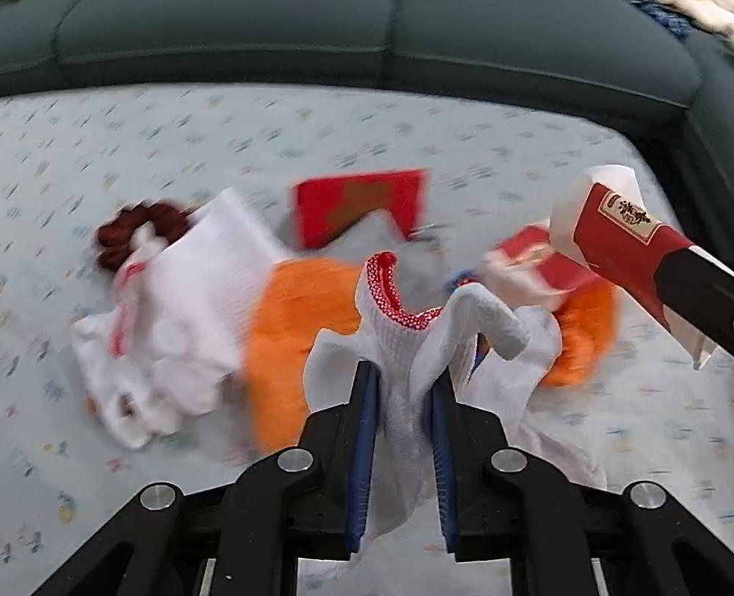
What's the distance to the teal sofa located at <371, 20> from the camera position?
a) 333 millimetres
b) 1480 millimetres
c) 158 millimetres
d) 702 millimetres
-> d) 702 millimetres
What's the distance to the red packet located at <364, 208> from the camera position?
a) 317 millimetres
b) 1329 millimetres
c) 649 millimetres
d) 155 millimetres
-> a) 317 millimetres
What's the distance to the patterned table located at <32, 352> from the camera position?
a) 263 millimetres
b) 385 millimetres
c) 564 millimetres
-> a) 263 millimetres
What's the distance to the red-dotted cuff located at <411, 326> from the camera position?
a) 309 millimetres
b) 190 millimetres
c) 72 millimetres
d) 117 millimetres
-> d) 117 millimetres
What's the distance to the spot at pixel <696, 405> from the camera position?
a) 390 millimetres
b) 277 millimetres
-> b) 277 millimetres
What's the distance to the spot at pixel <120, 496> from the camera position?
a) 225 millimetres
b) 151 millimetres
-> a) 225 millimetres
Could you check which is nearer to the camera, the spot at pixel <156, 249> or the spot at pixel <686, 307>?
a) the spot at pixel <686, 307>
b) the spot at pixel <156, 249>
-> a) the spot at pixel <686, 307>
